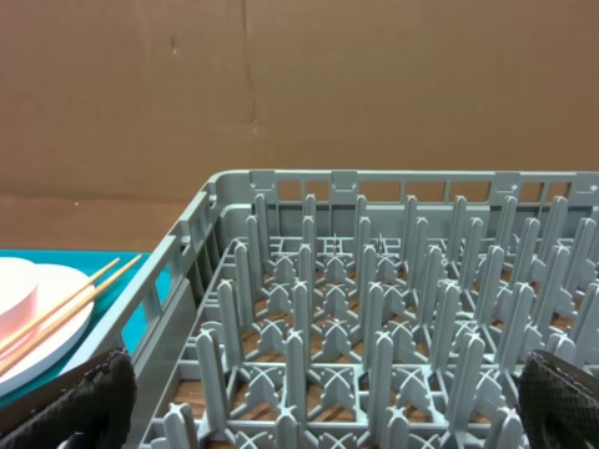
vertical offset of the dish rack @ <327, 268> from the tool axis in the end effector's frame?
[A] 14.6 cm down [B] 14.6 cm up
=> A
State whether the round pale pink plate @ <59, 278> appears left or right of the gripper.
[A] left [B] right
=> A
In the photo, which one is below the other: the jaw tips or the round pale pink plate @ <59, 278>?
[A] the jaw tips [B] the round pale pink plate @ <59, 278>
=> A
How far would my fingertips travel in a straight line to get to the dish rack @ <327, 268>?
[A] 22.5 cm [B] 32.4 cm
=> B
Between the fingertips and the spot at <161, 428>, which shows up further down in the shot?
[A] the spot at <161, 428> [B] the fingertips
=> A
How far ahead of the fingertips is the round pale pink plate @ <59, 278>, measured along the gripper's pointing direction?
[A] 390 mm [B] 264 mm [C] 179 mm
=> B
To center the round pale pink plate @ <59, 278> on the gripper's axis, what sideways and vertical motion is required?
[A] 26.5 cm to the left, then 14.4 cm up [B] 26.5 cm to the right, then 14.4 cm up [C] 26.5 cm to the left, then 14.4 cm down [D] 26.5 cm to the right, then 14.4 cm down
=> C
